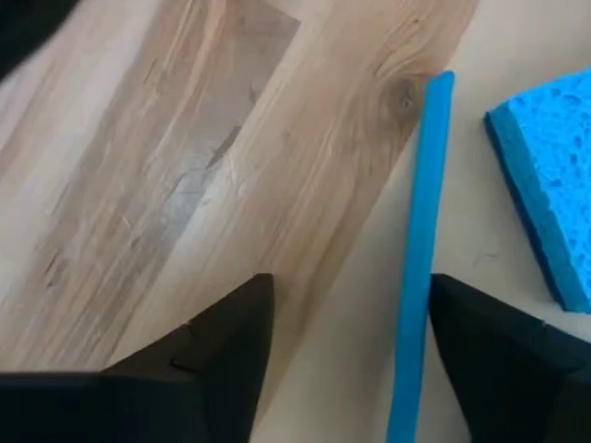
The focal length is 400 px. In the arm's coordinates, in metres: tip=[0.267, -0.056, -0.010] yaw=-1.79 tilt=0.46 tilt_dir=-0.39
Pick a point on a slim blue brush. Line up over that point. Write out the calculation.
Slim blue brush: at (419, 246)
Spot straight below the gripper: (353, 294)
Error right in the image ≈ 0.016 m
Error up in the image ≈ 0.013 m
Image right, in the arm's axes = (cos(yaw), sin(yaw)) = (cos(-1.79), sin(-1.79)) = (-0.217, -0.976)
Image up, in the arm's axes = (-sin(yaw), cos(yaw)) = (0.976, -0.217)
Move = error right × image right + error up × image up = 0.016 × (-0.217, -0.976) + 0.013 × (0.976, -0.217) = (0.009, -0.018) m
Goal = tip + move = (0.267, -0.056) + (0.009, -0.018) = (0.276, -0.074) m
Length of the move = √(0.009² + (-0.018)²) = 0.02012 m
Lined up already (within 0.02 m)? 0.02012 ≥ 0.02, so no
